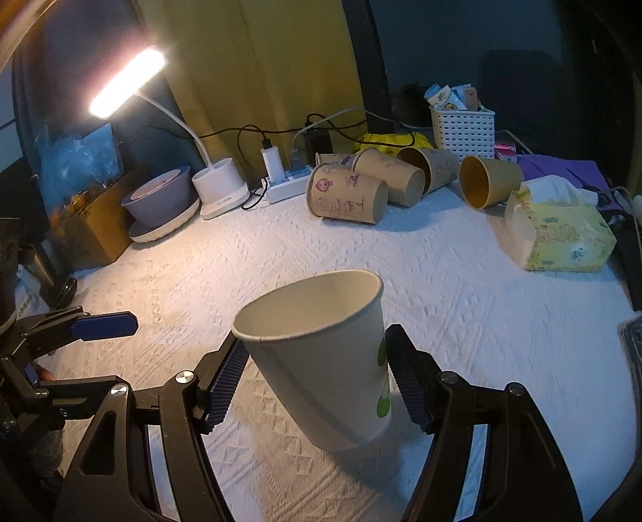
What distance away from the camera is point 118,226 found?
0.39m

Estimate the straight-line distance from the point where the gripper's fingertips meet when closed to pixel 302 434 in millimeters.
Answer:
73

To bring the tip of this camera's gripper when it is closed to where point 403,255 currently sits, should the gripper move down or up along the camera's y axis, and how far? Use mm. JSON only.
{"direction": "up", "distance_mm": 44}

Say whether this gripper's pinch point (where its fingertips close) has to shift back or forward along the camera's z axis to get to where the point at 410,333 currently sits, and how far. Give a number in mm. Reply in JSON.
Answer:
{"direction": "forward", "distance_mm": 41}

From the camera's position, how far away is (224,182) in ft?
1.40

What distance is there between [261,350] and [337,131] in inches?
15.92

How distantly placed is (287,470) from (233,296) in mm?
177

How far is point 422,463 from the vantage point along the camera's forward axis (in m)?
0.10

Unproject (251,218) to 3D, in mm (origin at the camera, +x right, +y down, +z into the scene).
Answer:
(-106, -70, 374)

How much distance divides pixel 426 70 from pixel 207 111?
17.54 inches

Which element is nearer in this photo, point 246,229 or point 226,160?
point 246,229

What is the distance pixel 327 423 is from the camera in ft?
0.31

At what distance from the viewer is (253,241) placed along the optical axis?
1.053ft

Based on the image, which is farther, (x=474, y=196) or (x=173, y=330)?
(x=474, y=196)

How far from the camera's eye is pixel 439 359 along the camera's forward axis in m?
0.15

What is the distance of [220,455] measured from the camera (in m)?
0.12

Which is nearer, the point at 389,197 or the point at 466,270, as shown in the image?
the point at 466,270

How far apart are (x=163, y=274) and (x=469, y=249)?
388 millimetres

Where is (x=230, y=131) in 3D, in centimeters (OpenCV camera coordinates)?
(-16.5, -24.6, 39.6)

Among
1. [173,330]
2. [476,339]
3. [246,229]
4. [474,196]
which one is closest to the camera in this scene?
[476,339]

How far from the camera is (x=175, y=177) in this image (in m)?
0.39

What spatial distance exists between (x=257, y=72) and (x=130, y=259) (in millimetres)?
411

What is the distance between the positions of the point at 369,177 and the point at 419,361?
228mm

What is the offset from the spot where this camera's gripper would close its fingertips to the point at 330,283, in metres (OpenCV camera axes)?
(0.005, -0.026, 0.001)

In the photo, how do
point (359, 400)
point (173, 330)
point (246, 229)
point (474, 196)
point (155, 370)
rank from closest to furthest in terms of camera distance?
point (359, 400) → point (155, 370) → point (173, 330) → point (474, 196) → point (246, 229)

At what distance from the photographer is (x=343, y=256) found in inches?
10.10

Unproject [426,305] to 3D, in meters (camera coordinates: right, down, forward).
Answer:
(0.087, 0.035, 0.185)
